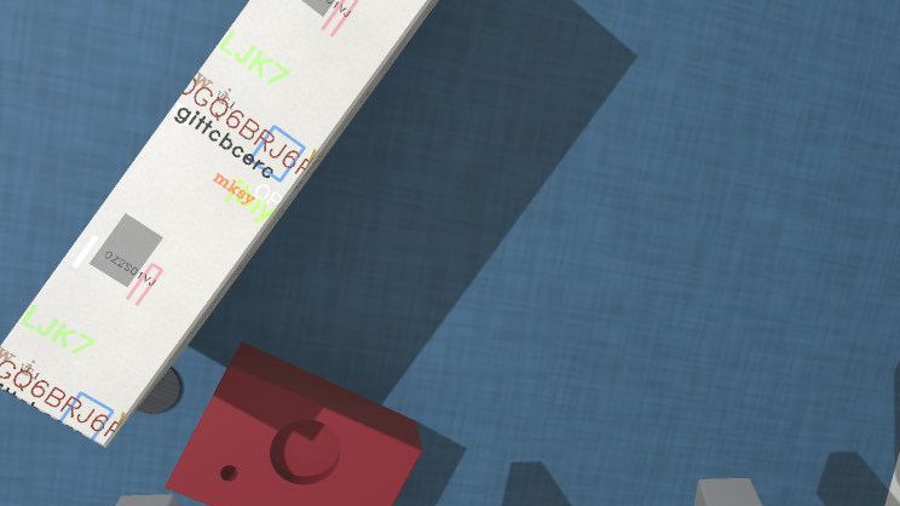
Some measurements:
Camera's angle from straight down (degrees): 10
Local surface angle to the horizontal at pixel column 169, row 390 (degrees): 0
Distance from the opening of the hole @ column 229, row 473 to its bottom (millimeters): 6
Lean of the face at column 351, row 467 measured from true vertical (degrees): 90
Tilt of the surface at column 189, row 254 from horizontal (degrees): 0
